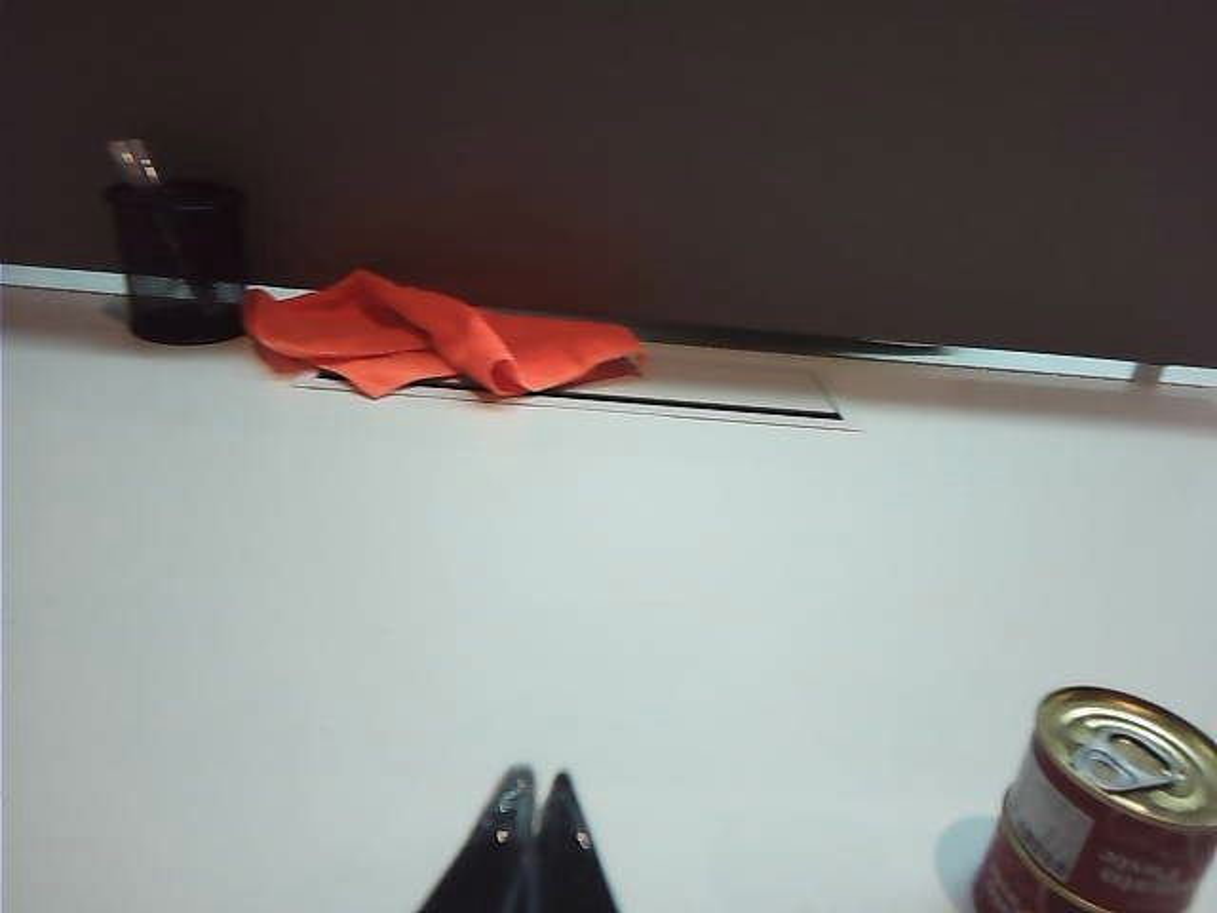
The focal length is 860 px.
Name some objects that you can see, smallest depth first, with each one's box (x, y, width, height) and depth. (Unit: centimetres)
- red tin can: [1004, 689, 213, 224]; 23.2 cm
- black mesh pen holder: [105, 181, 140, 163]; 60.8 cm
- red cloth: [245, 270, 398, 128]; 65.5 cm

